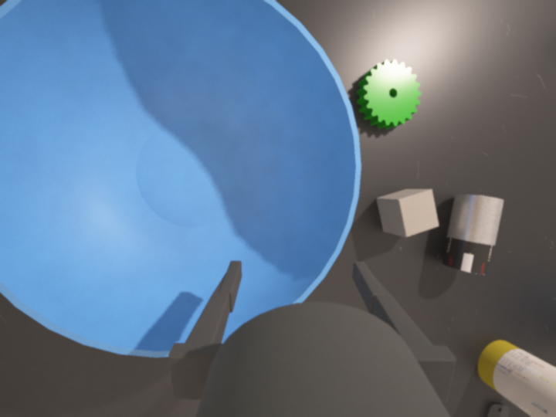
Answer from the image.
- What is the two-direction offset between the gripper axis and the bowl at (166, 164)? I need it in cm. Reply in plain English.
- Lining the jaws up with the bowl requires a translation of 8.7 centimeters to the left and 5.1 centimeters up.
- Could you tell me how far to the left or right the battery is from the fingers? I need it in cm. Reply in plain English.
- Measured sideways from the fingers, the position of the battery is 14.2 centimeters to the right.
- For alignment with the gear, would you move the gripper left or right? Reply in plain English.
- The gear is positioned to the gripper's right.
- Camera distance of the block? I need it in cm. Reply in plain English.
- Along the camera's viewing axis, the block is 19.8 centimeters out.
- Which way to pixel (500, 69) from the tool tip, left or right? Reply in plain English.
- Pixel (500, 69) lies to the gripper's right.
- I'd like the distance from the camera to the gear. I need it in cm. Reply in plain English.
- The estimated depth of the gear from the camera is 20.6 centimeters.
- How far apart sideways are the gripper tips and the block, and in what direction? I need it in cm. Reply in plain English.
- To be in line with the block, the fingertips should slide 8.4 centimeters to the right.
